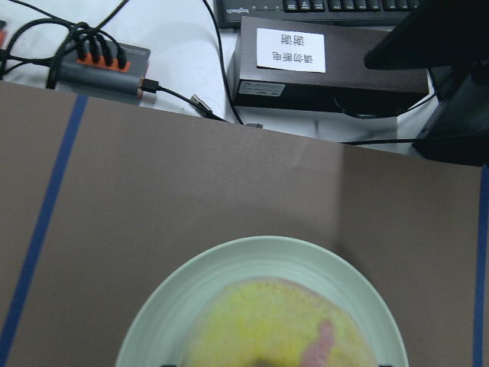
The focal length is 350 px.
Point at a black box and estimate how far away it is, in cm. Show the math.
Location: (354, 88)
Endpoints: (326, 111), (334, 26)
Size in the image = √((334 − 326)² + (111 − 26)²) = 85 px
Physical size ≈ 10.0 cm
Distance from the camera = focal length × physical size / size in the image = 350 × 10.0 / 85 = 41.2 cm
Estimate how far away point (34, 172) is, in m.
0.303
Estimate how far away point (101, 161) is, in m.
0.314
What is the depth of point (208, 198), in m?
0.320
